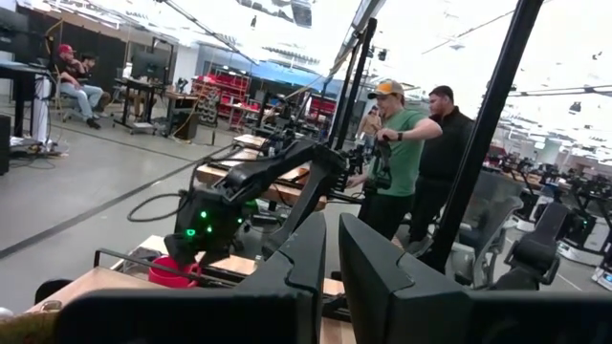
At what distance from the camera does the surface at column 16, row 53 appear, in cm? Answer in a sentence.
The estimated depth of the surface at column 16, row 53 from the camera is 308.3 centimeters.
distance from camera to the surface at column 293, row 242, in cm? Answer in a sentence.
In this image, the depth of the surface at column 293, row 242 is roughly 8.1 centimeters.
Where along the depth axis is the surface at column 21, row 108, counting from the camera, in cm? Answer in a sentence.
Relative to the camera, the surface at column 21, row 108 sits at a depth of 336.6 centimeters.
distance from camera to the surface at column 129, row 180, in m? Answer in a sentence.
In camera coordinates, the surface at column 129, row 180 has a depth of 3.332 meters.
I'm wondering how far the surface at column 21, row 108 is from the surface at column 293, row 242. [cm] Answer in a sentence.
The segment joining the surface at column 293, row 242 and the surface at column 21, row 108 has a length of 460.6 centimeters.
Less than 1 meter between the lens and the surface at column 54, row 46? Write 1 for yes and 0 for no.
0
